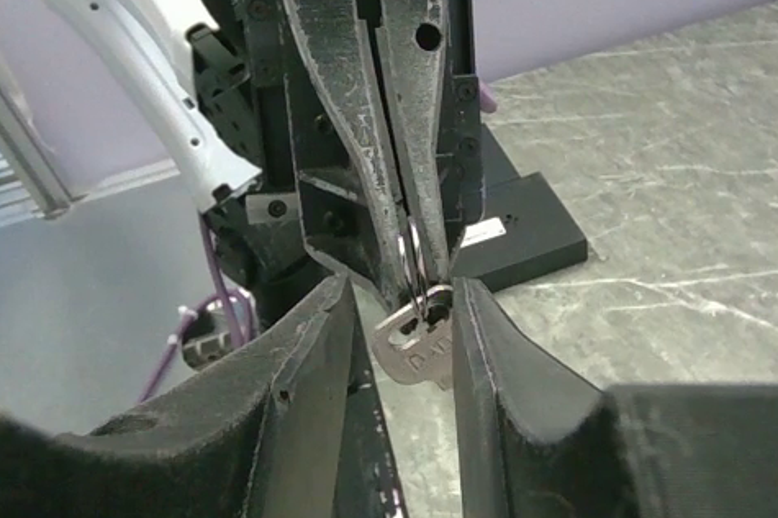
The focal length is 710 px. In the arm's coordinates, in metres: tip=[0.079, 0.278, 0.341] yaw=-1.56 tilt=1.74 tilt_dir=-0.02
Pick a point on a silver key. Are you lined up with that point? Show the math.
Silver key: at (413, 345)
Going straight down, the gripper lands at: (412, 324)
Error right in the image: about 0.000 m
Error up in the image: about -0.001 m
Image right, in the arm's axes = (cos(yaw), sin(yaw)) = (cos(-1.56), sin(-1.56)) = (0.011, -1.000)
Image up, in the arm's axes = (-sin(yaw), cos(yaw)) = (1.000, 0.011)
Move = error right * image right + error up * image up = 0.000 * (0.011, -1.000) + (-0.001) * (1.000, 0.011) = (-0.001, 0.000) m
New position = tip + move = (0.079, 0.278) + (-0.001, 0.000) = (0.078, 0.278) m
Length of the move = sqrt((-0.001)^2 + 0.000^2) = 0.001 m
Lined up (within 0.02 m)? 0.001 < 0.02, so yes
